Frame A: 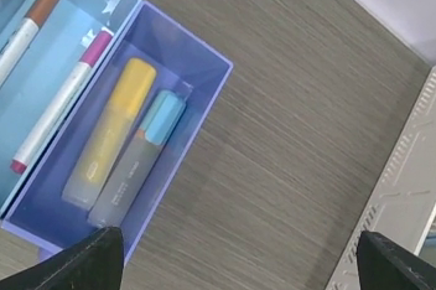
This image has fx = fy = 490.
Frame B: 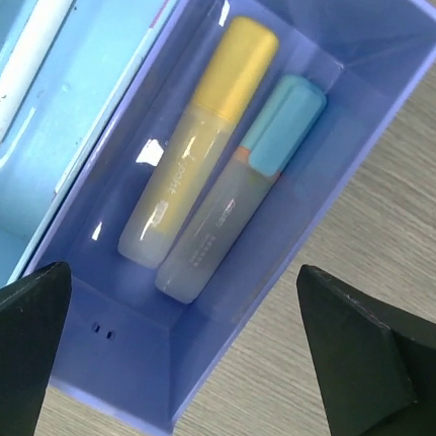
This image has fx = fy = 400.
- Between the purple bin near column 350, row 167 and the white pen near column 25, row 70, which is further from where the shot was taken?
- the white pen
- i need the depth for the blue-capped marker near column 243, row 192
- 18.4 centimetres
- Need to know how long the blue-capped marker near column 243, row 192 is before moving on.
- 11.8 centimetres
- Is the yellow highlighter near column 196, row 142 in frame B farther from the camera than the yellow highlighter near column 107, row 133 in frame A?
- nope
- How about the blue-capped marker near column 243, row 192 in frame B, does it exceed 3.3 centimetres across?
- nope
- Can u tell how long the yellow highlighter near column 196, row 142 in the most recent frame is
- 11.7 centimetres
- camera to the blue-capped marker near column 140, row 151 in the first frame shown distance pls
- 36.0 centimetres
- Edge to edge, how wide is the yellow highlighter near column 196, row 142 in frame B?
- 2.3 centimetres
